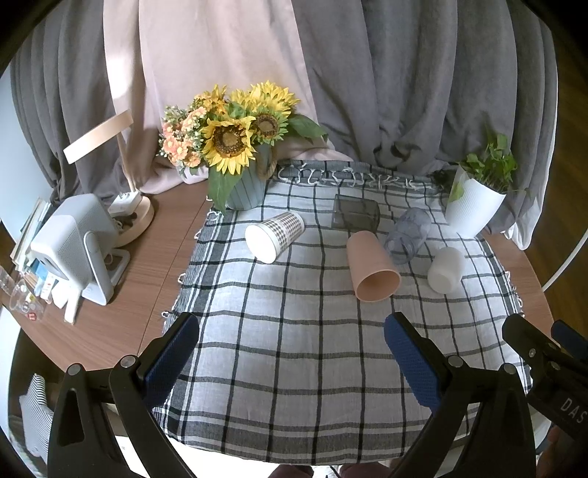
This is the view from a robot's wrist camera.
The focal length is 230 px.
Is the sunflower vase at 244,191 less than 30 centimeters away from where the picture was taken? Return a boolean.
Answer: False
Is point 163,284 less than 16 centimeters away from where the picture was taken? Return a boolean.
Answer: False
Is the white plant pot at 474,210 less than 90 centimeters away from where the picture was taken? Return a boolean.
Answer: True
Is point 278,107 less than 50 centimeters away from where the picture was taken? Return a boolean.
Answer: True
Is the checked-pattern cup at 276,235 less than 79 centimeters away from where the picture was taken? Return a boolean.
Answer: True
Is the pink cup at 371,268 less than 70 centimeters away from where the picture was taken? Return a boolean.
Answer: True
